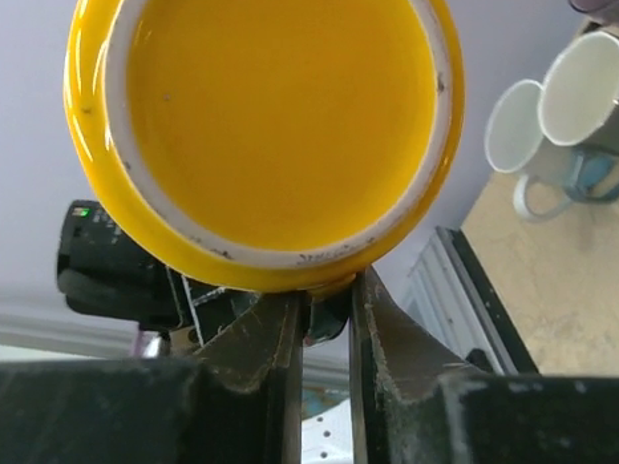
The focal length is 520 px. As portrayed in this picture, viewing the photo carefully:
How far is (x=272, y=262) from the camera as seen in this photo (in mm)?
109

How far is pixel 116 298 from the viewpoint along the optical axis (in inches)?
12.07

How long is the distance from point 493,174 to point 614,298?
24.3cm

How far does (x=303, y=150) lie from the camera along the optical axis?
11.3 cm

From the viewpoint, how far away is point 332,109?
0.113 m

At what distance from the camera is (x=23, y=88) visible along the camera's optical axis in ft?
1.883

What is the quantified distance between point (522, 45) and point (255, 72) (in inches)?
21.91

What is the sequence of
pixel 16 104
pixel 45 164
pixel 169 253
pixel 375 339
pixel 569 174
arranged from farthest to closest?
pixel 45 164 → pixel 16 104 → pixel 569 174 → pixel 169 253 → pixel 375 339

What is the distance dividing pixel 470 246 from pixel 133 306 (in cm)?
45.7

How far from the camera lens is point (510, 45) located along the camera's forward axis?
0.571 m

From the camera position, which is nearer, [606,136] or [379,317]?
[379,317]

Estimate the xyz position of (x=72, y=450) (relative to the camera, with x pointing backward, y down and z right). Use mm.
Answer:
(-34, 14, -15)

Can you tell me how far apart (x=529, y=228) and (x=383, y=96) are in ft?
1.613

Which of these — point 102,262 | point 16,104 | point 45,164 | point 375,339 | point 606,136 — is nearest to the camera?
point 375,339

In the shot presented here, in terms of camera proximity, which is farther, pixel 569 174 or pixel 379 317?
pixel 569 174

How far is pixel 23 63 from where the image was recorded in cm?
55.8

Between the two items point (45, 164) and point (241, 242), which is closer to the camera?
point (241, 242)

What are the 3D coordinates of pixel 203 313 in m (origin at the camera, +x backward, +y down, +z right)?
(-0.227, 0.034, -0.045)

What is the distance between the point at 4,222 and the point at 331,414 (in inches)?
18.90

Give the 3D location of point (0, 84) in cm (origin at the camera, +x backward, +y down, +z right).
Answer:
(-57.0, -16.0, -33.5)

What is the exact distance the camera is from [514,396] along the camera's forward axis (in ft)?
0.122

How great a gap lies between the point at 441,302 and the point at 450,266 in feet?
0.161

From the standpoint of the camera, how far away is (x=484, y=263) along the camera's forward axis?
0.618 meters
